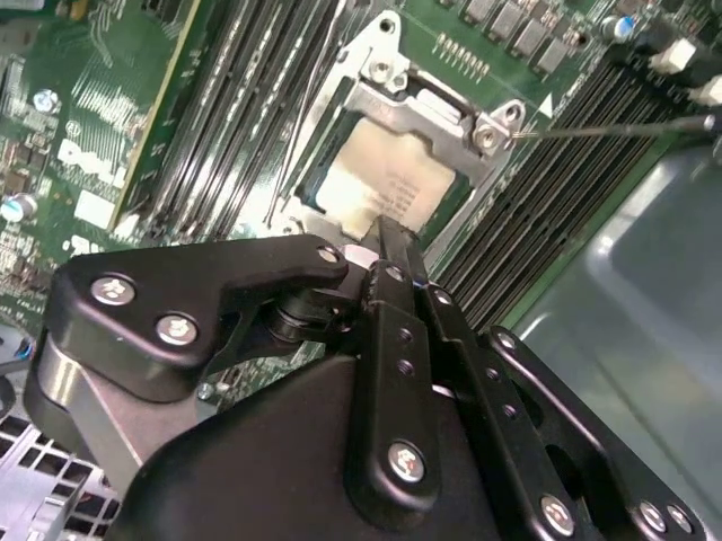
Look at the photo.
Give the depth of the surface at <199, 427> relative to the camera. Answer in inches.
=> The depth is 2.5 inches.
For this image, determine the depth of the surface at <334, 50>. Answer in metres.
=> I'd estimate 0.156 metres.
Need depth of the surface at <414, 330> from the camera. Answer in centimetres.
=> Close to 9.7 centimetres.
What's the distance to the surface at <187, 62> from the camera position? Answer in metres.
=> Looks like 0.138 metres.
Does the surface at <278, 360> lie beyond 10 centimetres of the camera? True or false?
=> true
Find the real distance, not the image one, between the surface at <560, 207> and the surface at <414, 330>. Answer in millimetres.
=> It comes to 120 millimetres.
